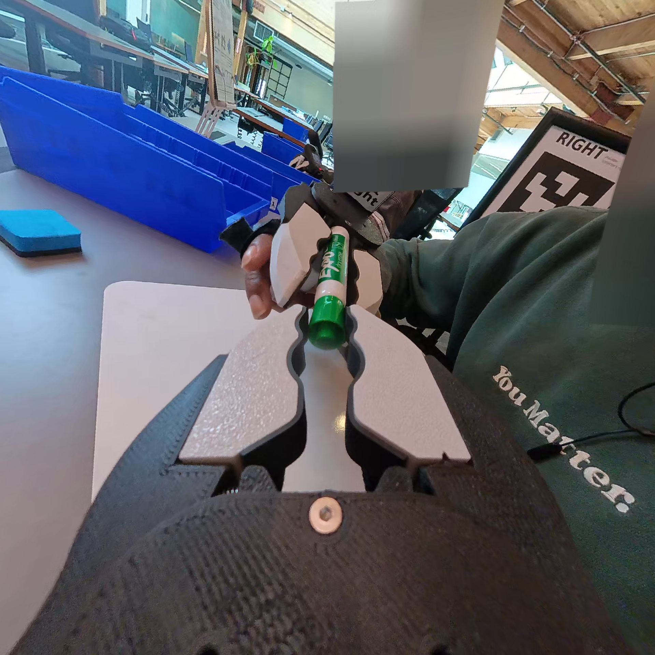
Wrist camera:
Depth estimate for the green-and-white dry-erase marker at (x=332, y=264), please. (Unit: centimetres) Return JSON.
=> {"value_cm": 16}
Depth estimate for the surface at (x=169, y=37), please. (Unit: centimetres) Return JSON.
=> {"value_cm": 437}
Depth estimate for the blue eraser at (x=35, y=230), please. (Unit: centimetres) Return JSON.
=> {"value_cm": 26}
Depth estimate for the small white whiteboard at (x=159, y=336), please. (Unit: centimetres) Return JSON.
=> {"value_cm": 25}
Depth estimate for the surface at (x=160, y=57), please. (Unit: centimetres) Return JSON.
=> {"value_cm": 321}
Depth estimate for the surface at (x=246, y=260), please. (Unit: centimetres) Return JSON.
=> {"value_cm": 19}
